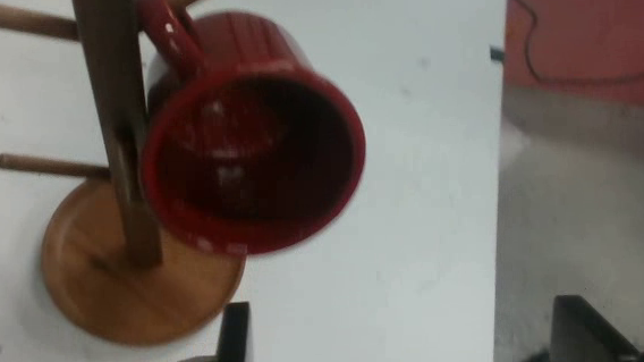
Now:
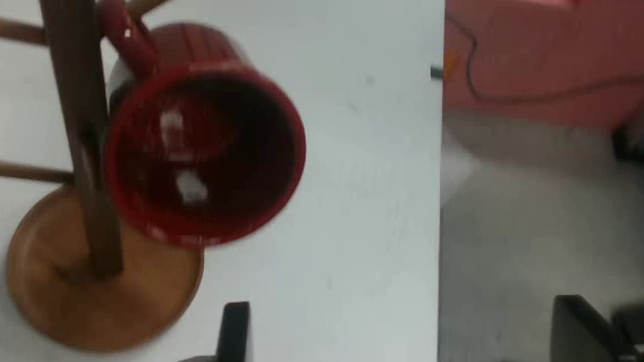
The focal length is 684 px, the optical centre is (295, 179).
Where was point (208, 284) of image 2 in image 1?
[248, 279]
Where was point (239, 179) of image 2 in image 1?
[286, 182]
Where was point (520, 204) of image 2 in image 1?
[573, 188]
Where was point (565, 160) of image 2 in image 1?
[622, 142]
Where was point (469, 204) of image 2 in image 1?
[519, 187]
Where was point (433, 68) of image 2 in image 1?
[493, 50]
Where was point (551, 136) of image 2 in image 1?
[608, 117]
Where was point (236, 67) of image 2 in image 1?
[289, 67]
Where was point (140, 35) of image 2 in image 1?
[182, 30]
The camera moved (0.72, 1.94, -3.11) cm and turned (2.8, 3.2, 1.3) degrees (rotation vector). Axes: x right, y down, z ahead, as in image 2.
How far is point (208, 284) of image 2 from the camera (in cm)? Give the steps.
Same point in image 1: (248, 279)
Lens distortion: small
With the camera's turn undone = (248, 279) rotated by (-2.8, -3.2, -1.3) degrees = (212, 316)
Shift in y = 316 - 284 = 32 px
Pixels from centre = 316 - 179 = 137 px
Depth = (focal length · move down - pixels from centre · move ahead) / shift = (684 · 1.94 - 137 · (-3.11)) / 32 = (1326.96 - (-426.07)) / 32 = 1753.03 / 32 = 54.8 cm
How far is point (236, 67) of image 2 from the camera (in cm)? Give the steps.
Same point in image 1: (289, 67)
Lens distortion: small
With the camera's turn undone = (289, 67) rotated by (-2.8, -3.2, -1.3) degrees = (249, 101)
Shift in y = 101 - 67 = 34 px
Pixels from centre = 101 - 179 = -78 px
Depth = (focal length · move down - pixels from centre · move ahead) / shift = (684 · 1.94 - (-78) · (-3.11)) / 34 = (1326.96 - 242.58) / 34 = 1084.38 / 34 = 31.9 cm
